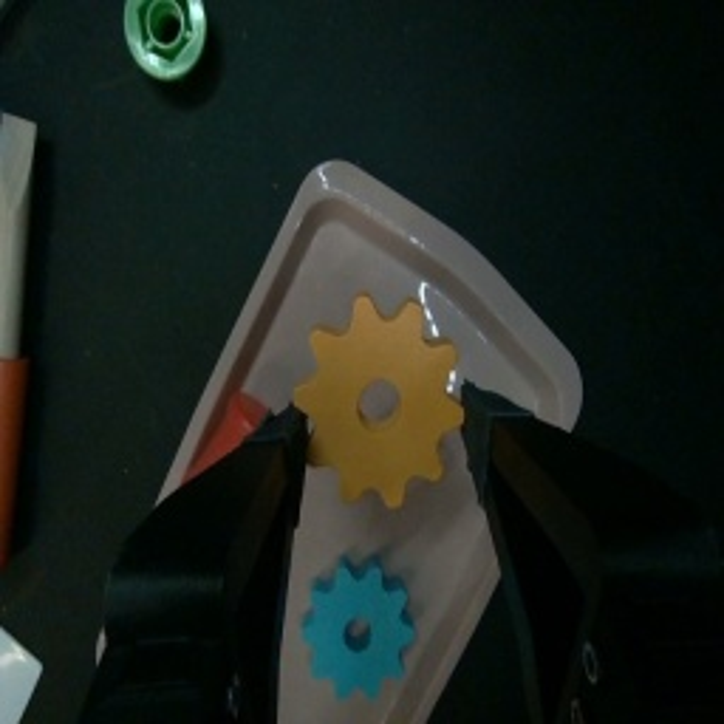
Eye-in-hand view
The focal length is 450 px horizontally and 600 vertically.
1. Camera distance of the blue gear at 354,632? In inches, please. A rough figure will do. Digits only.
8
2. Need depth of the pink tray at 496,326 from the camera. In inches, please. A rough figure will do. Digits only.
8
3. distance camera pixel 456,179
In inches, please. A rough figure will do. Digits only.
8
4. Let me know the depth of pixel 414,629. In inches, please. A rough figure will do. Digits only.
8
